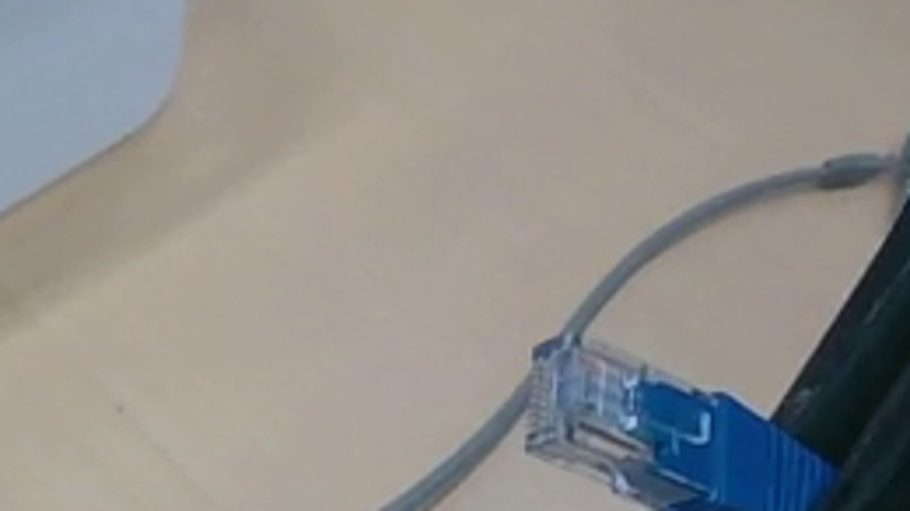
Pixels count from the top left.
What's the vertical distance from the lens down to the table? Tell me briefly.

It's 15.7 inches up.

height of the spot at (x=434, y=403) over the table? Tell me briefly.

It's 0.0 inches up.

